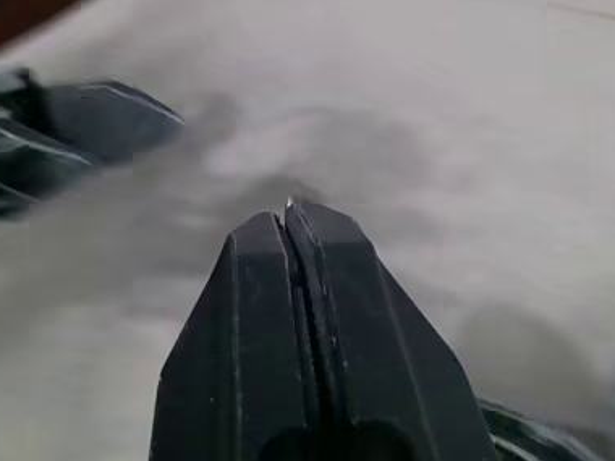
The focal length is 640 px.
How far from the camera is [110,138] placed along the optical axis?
0.184 meters

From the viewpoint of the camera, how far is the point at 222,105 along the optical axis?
13.53 inches

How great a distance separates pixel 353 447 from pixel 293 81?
29.1cm

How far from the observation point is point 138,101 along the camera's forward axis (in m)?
0.183

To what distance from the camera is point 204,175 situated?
0.298 metres

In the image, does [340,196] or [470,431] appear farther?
[340,196]

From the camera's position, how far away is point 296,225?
3.36 inches

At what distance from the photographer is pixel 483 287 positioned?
206mm

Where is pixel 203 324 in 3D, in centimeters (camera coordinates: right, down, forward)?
(-1.1, 1.0, 7.0)

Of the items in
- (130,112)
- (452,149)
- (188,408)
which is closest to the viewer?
(188,408)

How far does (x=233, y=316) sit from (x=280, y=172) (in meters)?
0.217

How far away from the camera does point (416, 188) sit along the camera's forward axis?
0.247 meters

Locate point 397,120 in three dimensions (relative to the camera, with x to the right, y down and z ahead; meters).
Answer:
(0.039, -0.048, 0.283)

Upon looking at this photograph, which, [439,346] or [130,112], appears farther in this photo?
[130,112]

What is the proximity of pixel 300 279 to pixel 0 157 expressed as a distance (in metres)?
0.126

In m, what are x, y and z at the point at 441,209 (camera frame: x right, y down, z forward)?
(0.047, -0.008, 0.235)

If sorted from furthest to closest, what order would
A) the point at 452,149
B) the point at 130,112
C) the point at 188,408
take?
the point at 452,149, the point at 130,112, the point at 188,408

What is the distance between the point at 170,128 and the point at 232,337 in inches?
5.08

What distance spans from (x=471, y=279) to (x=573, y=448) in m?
0.070

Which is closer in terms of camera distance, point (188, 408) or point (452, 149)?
point (188, 408)

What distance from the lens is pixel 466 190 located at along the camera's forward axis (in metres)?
0.238

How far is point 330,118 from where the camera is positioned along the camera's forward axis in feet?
0.986

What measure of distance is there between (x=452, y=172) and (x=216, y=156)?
4.53 inches
